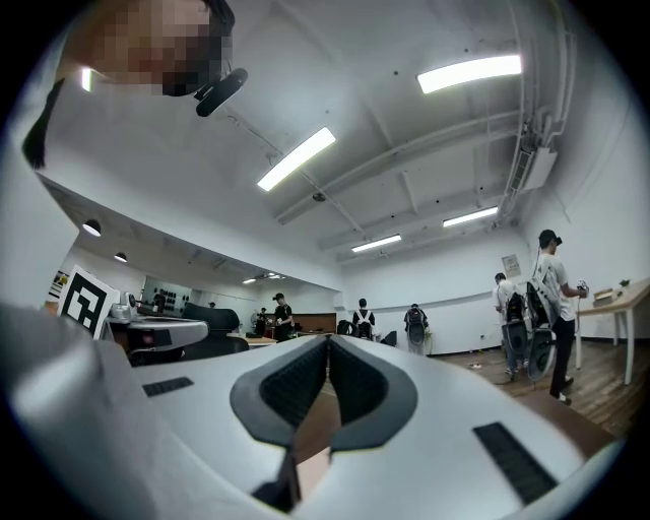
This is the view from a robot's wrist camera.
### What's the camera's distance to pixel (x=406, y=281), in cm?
412.5 cm.

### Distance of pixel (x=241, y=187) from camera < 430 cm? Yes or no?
Yes.

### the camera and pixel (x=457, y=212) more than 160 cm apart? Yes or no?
Yes.

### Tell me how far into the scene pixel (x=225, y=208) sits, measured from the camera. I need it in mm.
2564 mm.

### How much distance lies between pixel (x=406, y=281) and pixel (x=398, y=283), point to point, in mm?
Estimated: 244 mm.

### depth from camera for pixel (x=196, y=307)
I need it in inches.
That's 27.9 in.

